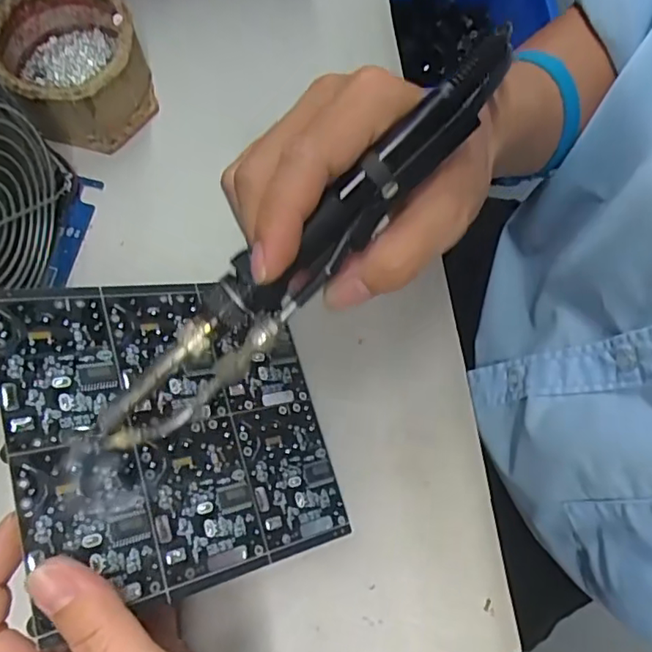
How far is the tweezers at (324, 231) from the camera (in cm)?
21.7
